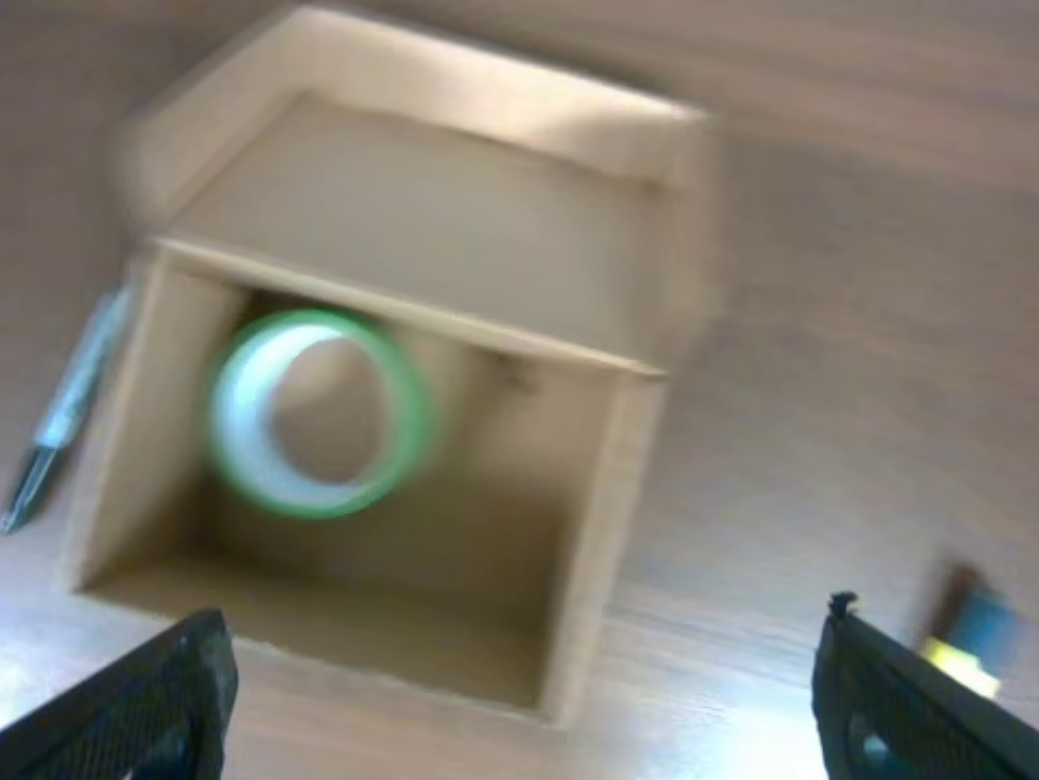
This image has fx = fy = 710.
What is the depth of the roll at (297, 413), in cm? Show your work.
Actual size ~ 10.1 cm
Edge pixels: (211, 413), (429, 413)
Size in pixels = 429 - 211 = 218 px
Distance from the camera = focal length * actual size / size in pixels = 710 * 10.1 / 218 = 32.9 cm
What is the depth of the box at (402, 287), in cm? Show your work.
Actual size ~ 27.3 cm
Edge pixels: (299, 659), (470, 45)
Size in pixels = sqrt((470 - 299)**2 + (659 - 45)**2) = 637 px
Distance from the camera = focal length * actual size / size in pixels = 710 * 27.3 / 637 = 30.4 cm
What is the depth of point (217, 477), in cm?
35.7
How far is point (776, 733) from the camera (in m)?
0.360
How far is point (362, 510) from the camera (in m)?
0.360
